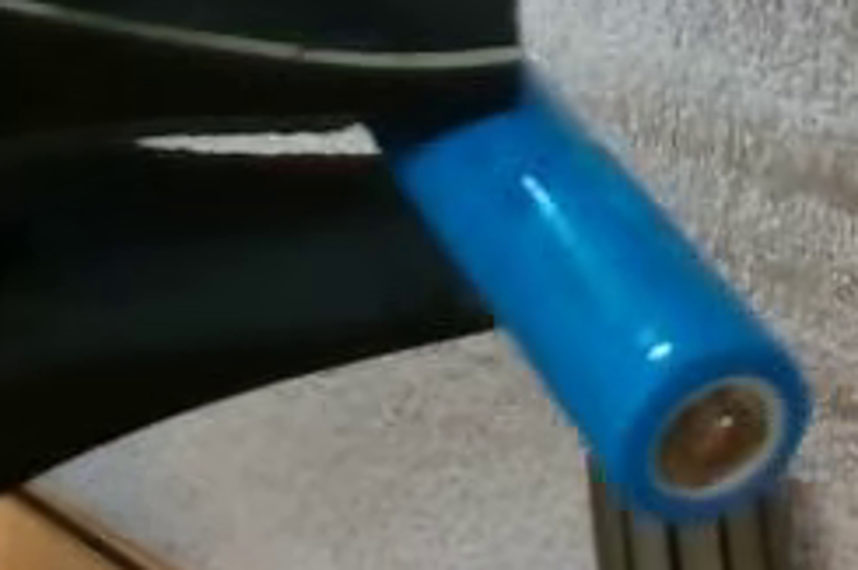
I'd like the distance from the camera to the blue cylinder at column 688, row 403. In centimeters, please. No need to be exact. Close to 17 cm.
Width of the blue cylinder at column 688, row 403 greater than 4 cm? No.
